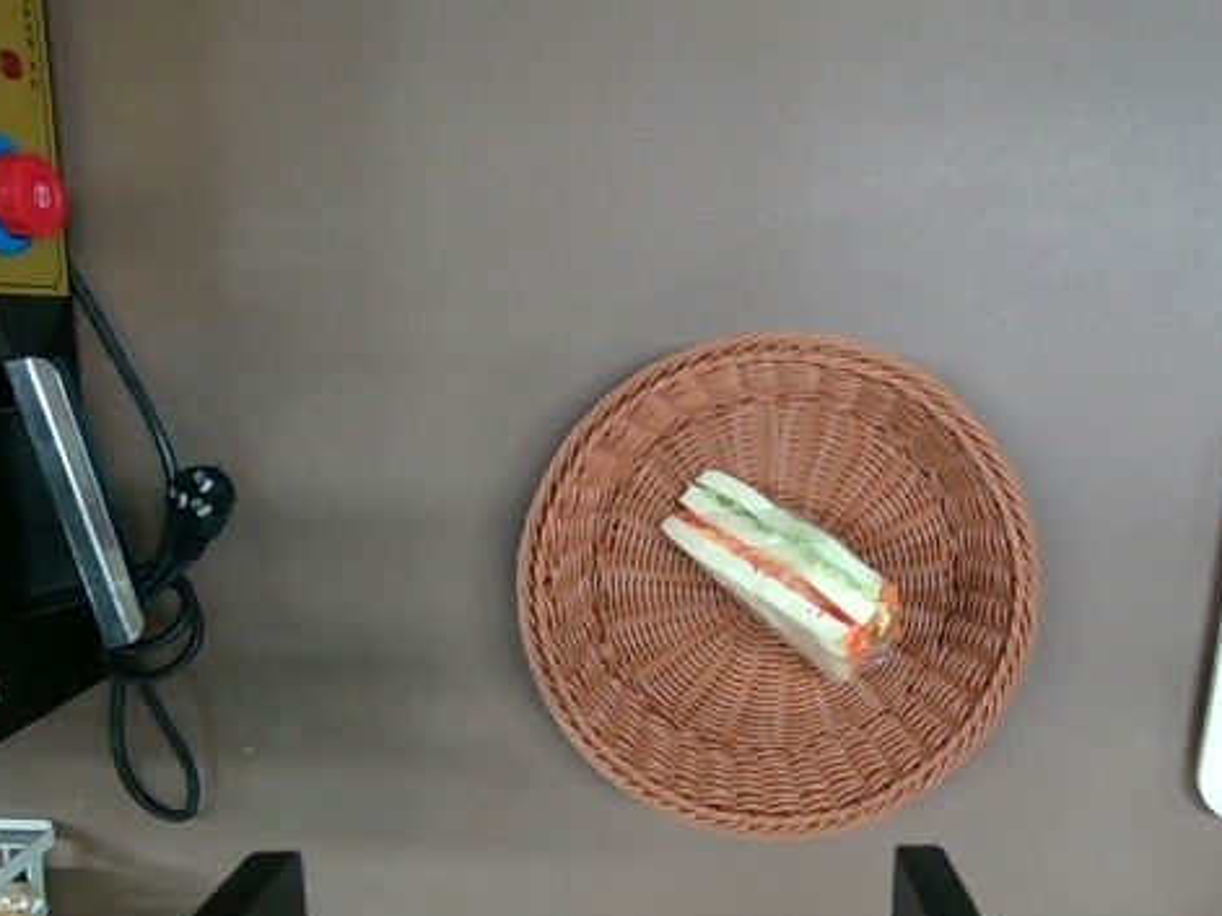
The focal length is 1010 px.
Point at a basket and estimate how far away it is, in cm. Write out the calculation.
Location: (642, 675)
Edge pixels: (517, 586), (1039, 586)
Span in the image = 1039 - 517 = 522 px
Physical span ≈ 29.5 cm
Distance from the camera = focal length * physical span / span in the image = 1010 * 29.5 / 522 = 57.1 cm
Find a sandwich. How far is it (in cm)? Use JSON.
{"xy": [779, 574], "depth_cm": 52.9}
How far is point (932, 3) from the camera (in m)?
0.56
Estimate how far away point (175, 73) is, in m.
0.56
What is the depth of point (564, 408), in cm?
59.9
